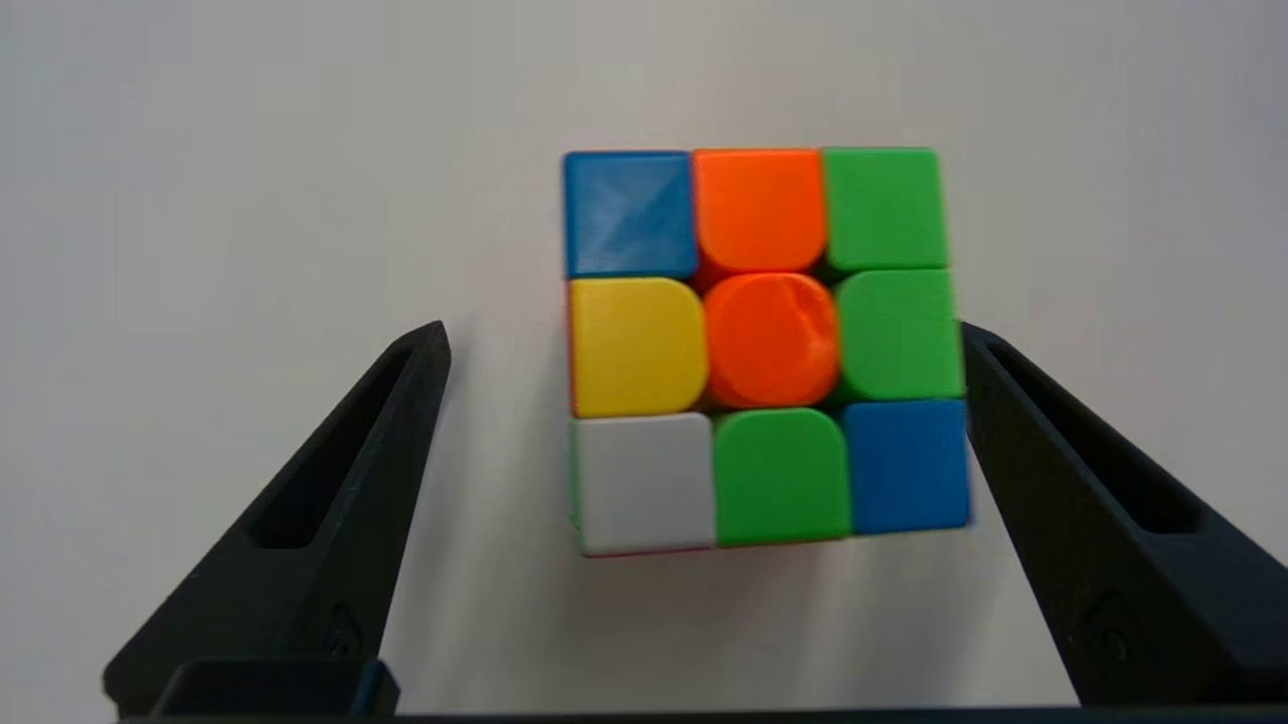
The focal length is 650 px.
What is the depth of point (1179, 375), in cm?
16.0
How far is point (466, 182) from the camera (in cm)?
14.9
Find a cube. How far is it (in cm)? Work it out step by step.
Location: (641, 456)
Opposite edges: (574, 488), (711, 481)
Apparent size = sqrt((711 - 574)^2 + (488 - 481)^2) = 137 px
True size ≈ 1.8 cm
Distance = focal length * true size / apparent size = 650 * 1.8 / 137 = 8.5 cm
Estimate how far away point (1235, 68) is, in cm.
16.9
